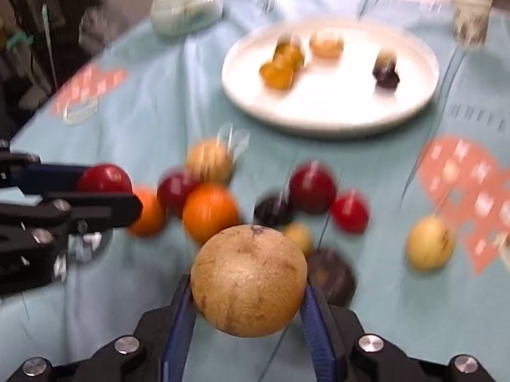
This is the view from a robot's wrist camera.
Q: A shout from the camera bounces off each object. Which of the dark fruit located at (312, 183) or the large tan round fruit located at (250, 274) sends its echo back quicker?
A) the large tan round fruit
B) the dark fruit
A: A)
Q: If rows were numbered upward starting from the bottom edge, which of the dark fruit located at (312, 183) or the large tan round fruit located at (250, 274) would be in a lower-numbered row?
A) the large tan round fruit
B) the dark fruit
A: A)
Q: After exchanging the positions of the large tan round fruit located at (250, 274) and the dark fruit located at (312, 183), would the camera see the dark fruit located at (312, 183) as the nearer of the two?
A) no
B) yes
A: B)
